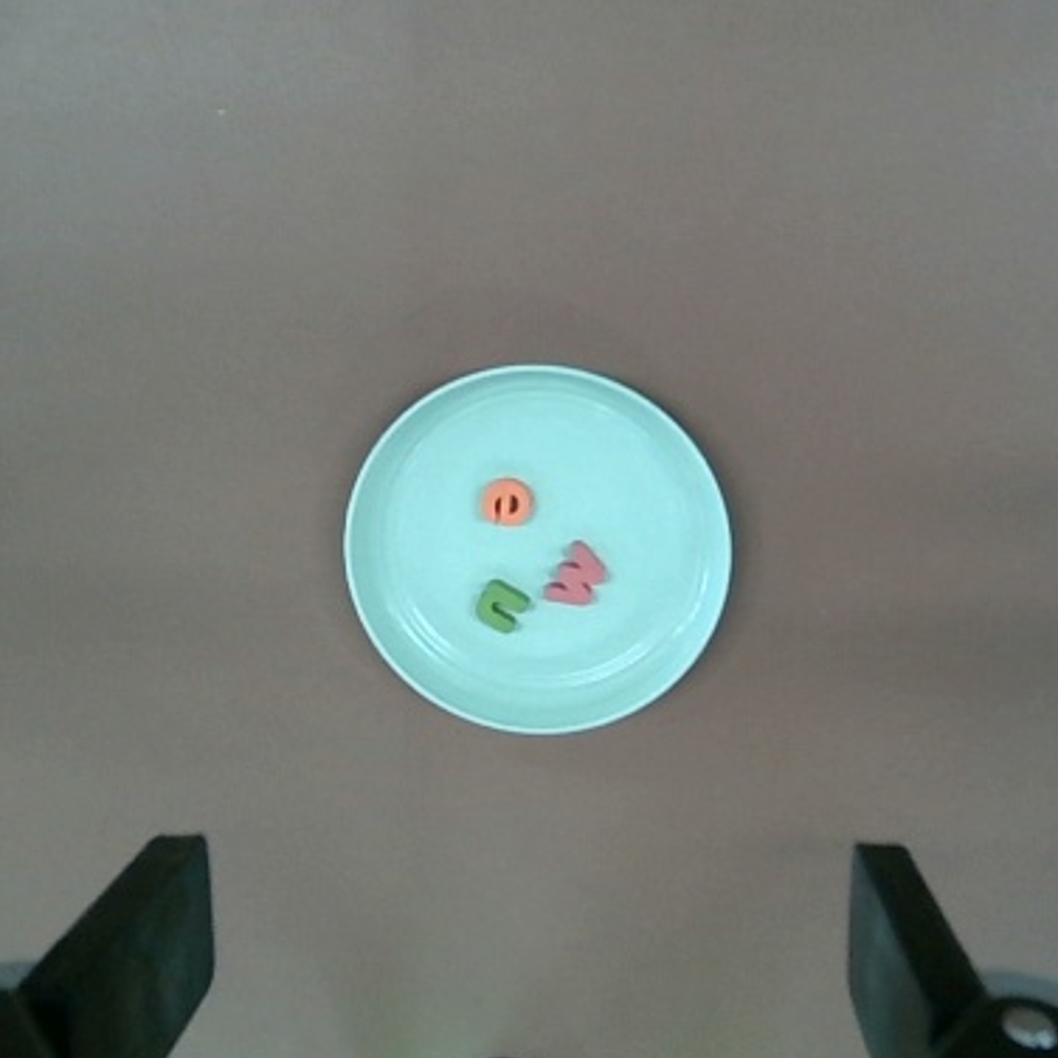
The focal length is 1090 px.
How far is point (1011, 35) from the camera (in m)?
0.51
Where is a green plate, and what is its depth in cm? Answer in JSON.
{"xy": [423, 634], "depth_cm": 58.7}
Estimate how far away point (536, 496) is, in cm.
57.0
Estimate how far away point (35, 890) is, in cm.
64.2
